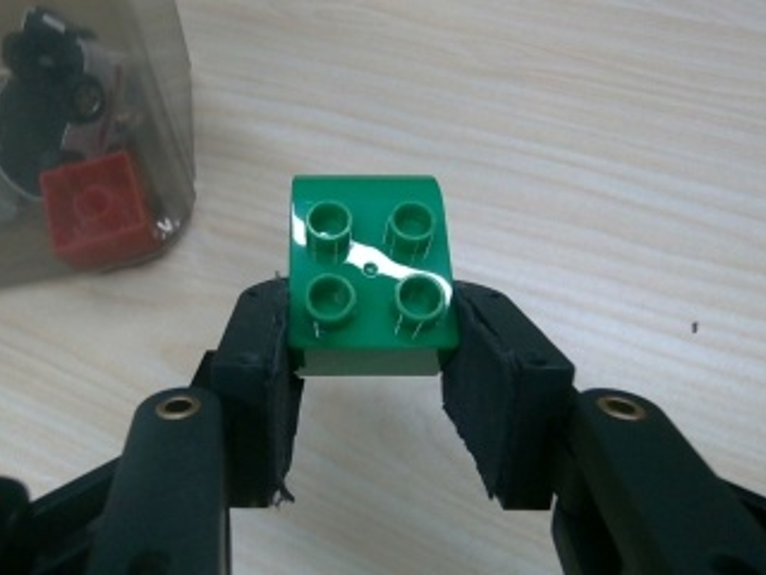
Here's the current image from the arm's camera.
Query: how wide is the green brick, more than 10 mm?
Result: yes
Query: I want to know how far the green brick is from the camera. In mm, please.
Result: ~93 mm
